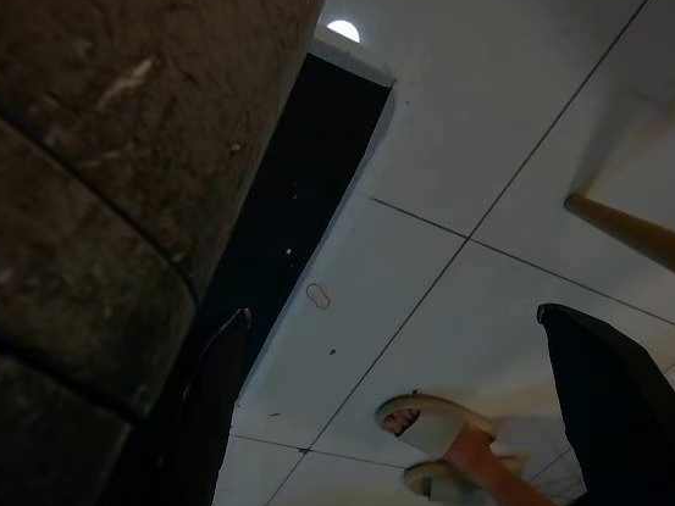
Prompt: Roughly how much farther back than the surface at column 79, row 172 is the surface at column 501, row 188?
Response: 70.1 centimeters.

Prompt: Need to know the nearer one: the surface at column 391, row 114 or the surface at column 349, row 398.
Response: The surface at column 391, row 114.

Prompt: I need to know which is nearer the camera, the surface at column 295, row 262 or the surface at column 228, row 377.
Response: The surface at column 228, row 377.

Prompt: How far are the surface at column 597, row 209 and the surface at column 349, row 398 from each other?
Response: 57.9 centimeters.

